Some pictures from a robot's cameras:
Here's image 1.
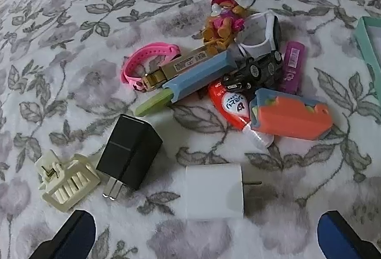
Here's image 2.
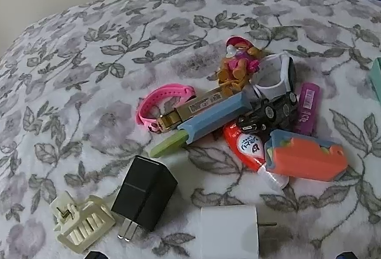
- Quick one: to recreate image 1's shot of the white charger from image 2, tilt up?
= no
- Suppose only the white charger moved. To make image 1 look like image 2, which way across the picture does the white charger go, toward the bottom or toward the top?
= toward the bottom
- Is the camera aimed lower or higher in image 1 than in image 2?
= lower
